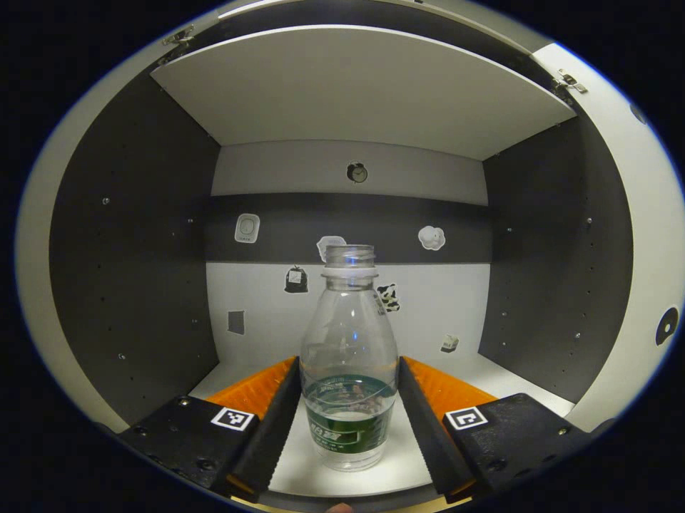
| camera distance pixel x=490, y=331 minus pixel x=413, y=415 | 243 mm |
| camera distance pixel x=224, y=239 minus pixel x=433, y=377 | 203 mm |
| camera distance pixel x=512, y=339 minus pixel x=435, y=373 | 157 mm |
| pixel x=354, y=201 depth (from camera) | 327 mm |
